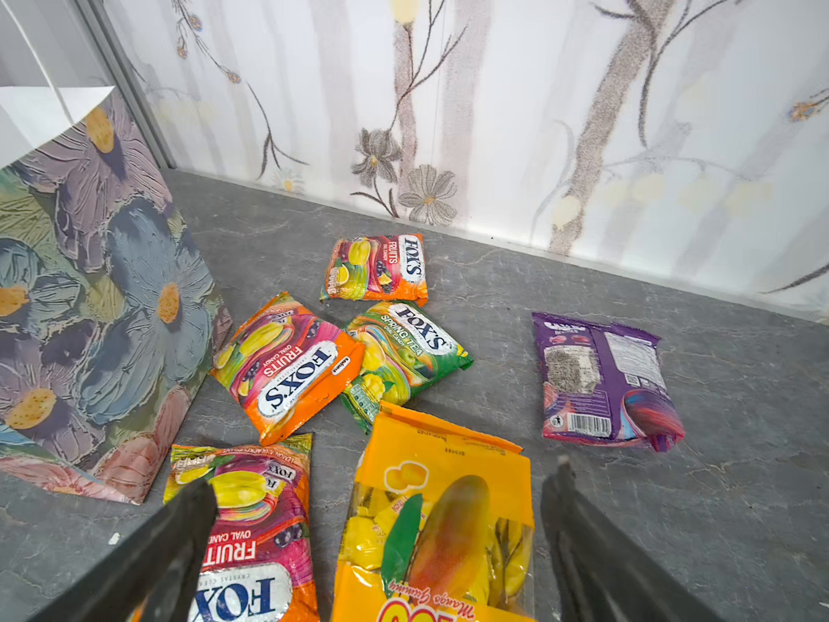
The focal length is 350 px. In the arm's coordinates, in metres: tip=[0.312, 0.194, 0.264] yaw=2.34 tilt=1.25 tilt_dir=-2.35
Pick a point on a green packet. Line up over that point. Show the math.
Green packet: pixel (411, 351)
Where the gripper would land: (389, 605)
Offset right in the picture ≈ 0.031 m
Offset up in the picture ≈ 0.209 m
Picture right, in the arm's axes = (cos(yaw), sin(yaw)) = (cos(2.34), sin(2.34)) = (-0.696, 0.718)
Picture up, in the arm's axes = (-sin(yaw), cos(yaw)) = (-0.718, -0.696)
Move = offset right × picture right + offset up × picture up = 0.031 × (-0.696, 0.718) + 0.209 × (-0.718, -0.696) = (-0.172, -0.123) m
Goal = tip + move = (0.312, 0.194) + (-0.172, -0.123) = (0.140, 0.071) m
Distance to move = √((-0.172)² + (-0.123)²) = 0.211 m
Already lined up (within 0.02 m)? 0.211 ≥ 0.02, so no
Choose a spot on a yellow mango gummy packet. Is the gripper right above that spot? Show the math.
Yellow mango gummy packet: pixel (439, 529)
Where the gripper would land: (389, 605)
Offset right in the picture ≈ 0.037 m
Offset up in the picture ≈ 0.039 m
Picture right, in the arm's axes = (cos(yaw), sin(yaw)) = (cos(2.34), sin(2.34)) = (-0.696, 0.718)
Picture up, in the arm's axes = (-sin(yaw), cos(yaw)) = (-0.718, -0.696)
Move = offset right × picture right + offset up × picture up = 0.037 × (-0.696, 0.718) + 0.039 × (-0.718, -0.696) = (-0.054, -0.001) m
Goal = tip + move = (0.312, 0.194) + (-0.054, -0.001) = (0.258, 0.193) m
Distance to move = √((-0.054)² + (-0.001)²) = 0.054 m
Lined up (within 0.02 m)? 0.054 ≥ 0.02, so no
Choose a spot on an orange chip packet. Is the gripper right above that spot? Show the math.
Orange chip packet: pixel (286, 366)
Where the gripper would land: (389, 605)
Offset right in the picture ≈ -0.101 m
Offset up in the picture ≈ 0.184 m
Picture right, in the arm's axes = (cos(yaw), sin(yaw)) = (cos(2.34), sin(2.34)) = (-0.696, 0.718)
Picture up, in the arm's axes = (-sin(yaw), cos(yaw)) = (-0.718, -0.696)
Move = offset right × picture right + offset up × picture up = -0.101 × (-0.696, 0.718) + 0.184 × (-0.718, -0.696) = (-0.062, -0.201) m
Goal = tip + move = (0.312, 0.194) + (-0.062, -0.201) = (0.250, -0.007) m
Distance to move = √((-0.062)² + (-0.201)²) = 0.210 m
Lined up (within 0.02 m)? 0.210 ≥ 0.02, so no
